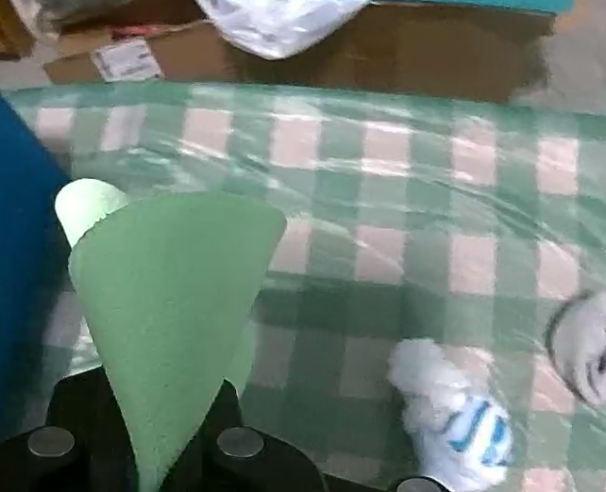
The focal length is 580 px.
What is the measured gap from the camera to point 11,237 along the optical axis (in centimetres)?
30.8

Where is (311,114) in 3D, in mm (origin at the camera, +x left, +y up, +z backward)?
(-7, 85, -377)

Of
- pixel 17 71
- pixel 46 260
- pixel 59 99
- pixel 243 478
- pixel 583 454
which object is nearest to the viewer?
pixel 243 478

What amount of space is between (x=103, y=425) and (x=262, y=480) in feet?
0.09

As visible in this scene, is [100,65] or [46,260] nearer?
[46,260]

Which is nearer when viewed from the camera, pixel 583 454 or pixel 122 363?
pixel 122 363

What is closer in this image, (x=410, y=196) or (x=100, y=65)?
(x=410, y=196)

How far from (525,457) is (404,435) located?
0.254 ft

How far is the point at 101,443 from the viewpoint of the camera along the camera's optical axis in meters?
0.08

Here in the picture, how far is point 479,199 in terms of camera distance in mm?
363

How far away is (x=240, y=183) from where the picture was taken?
367 millimetres

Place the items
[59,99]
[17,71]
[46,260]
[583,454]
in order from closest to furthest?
[583,454]
[46,260]
[59,99]
[17,71]

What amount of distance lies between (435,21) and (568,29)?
1.665 ft

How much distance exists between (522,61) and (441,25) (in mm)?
138

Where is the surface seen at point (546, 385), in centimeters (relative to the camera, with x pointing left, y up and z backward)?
(-15.2, -8.5, -32.8)

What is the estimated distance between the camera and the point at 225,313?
97mm

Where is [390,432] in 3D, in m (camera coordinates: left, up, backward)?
(-0.054, -0.105, -0.321)

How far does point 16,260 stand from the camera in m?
0.31

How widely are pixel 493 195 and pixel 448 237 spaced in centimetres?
4.1

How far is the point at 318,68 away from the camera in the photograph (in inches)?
23.78

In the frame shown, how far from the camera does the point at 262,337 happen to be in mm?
338

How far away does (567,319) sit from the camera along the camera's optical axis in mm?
311

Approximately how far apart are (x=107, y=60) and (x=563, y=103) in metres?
0.68
